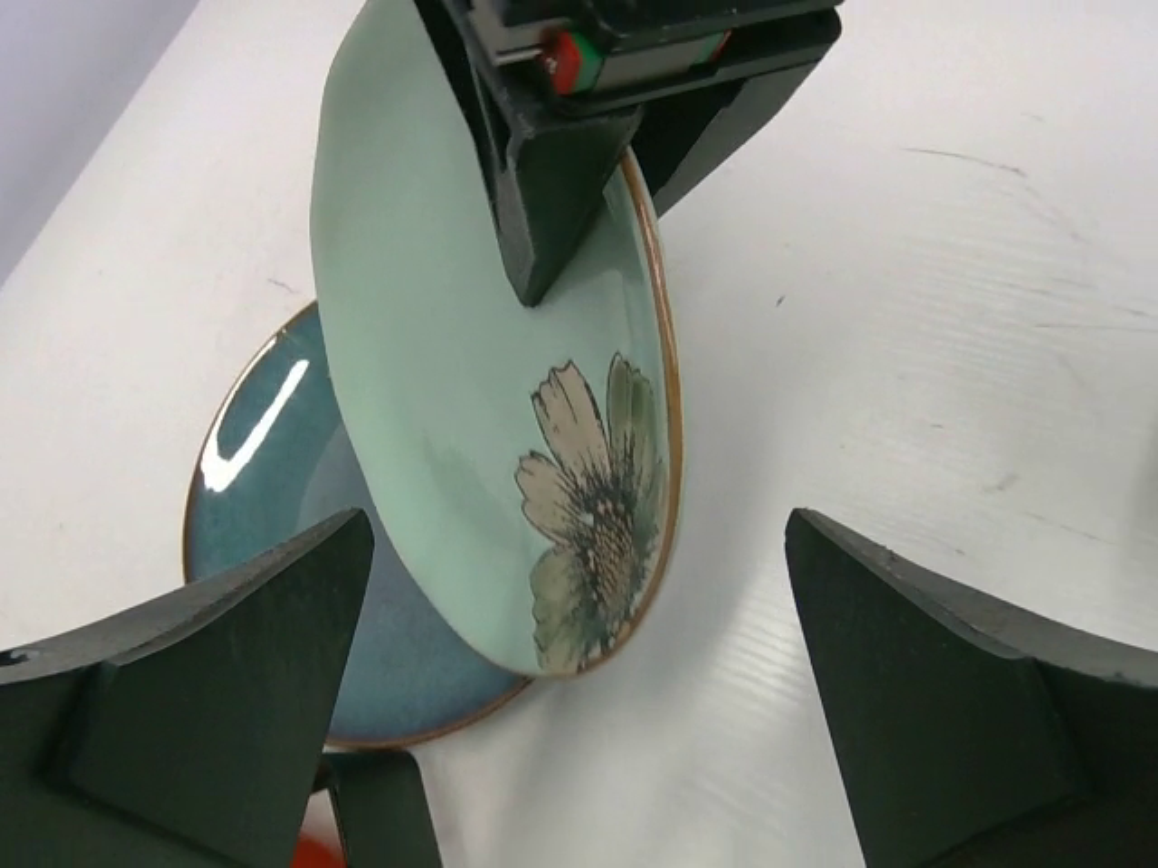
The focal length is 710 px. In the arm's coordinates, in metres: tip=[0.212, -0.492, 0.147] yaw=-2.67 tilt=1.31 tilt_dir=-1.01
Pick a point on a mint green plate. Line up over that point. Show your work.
Mint green plate: pixel (512, 429)
Going straight down, the gripper lands at: (619, 562)
Offset right in the image ≈ -0.037 m
Offset up in the image ≈ 0.048 m
Image right, in the arm's axes = (cos(yaw), sin(yaw)) = (cos(-2.67), sin(-2.67)) = (-0.891, -0.454)
Image up, in the arm's axes = (-sin(yaw), cos(yaw)) = (0.454, -0.891)
Move = offset right · image right + offset up · image up = -0.037 · (-0.891, -0.454) + 0.048 · (0.454, -0.891) = (0.055, -0.026) m
Goal = tip + move = (0.212, -0.492) + (0.055, -0.026) = (0.267, -0.518) m
Distance to move = √(0.055² + (-0.026)²) = 0.061 m
Already lined up (within 0.02 m)? 0.061 ≥ 0.02, so no
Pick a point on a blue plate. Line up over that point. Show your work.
Blue plate: pixel (279, 471)
Going straight down, the gripper lands at: (619, 562)
Offset right in the image ≈ -0.189 m
Offset up in the image ≈ 0.077 m
Image right, in the arm's axes = (cos(yaw), sin(yaw)) = (cos(-2.67), sin(-2.67)) = (-0.891, -0.454)
Image up, in the arm's axes = (-sin(yaw), cos(yaw)) = (0.454, -0.891)
Move = offset right · image right + offset up · image up = -0.189 · (-0.891, -0.454) + 0.077 · (0.454, -0.891) = (0.203, 0.017) m
Goal = tip + move = (0.212, -0.492) + (0.203, 0.017) = (0.415, -0.475) m
Distance to move = √(0.203² + 0.017²) = 0.204 m
Already lined up (within 0.02 m)? 0.204 ≥ 0.02, so no
